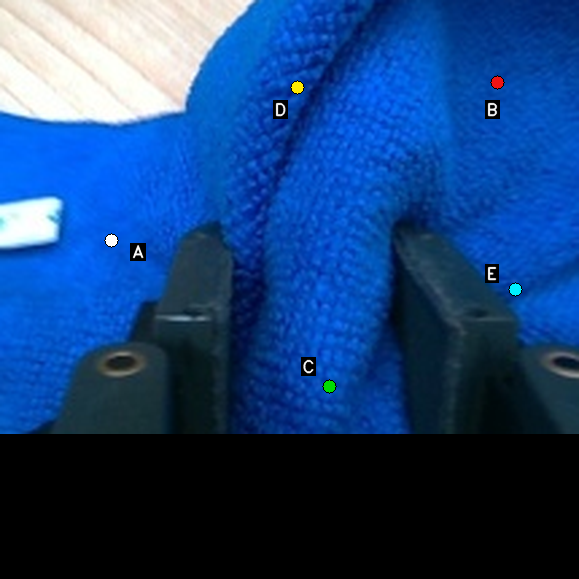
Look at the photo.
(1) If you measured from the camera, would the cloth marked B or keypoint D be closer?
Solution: Keypoint D, it seems.
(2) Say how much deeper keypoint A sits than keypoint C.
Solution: Keypoint A sits 4.5 cm further back.
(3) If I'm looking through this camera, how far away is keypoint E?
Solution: Depth: 10.7 cm.
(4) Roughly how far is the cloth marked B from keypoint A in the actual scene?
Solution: Looks like 8.2 cm.
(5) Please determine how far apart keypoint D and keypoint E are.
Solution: Around 5.6 cm.
